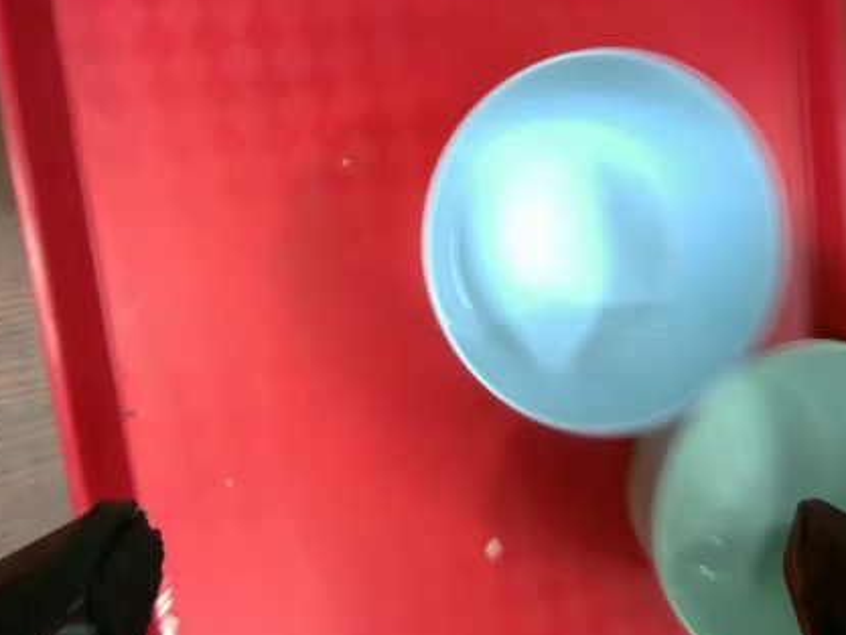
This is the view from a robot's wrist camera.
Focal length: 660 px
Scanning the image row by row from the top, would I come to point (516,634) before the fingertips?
no
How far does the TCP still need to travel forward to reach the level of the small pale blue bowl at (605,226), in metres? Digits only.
0.167
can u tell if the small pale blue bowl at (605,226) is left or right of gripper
right
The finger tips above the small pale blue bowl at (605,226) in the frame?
no
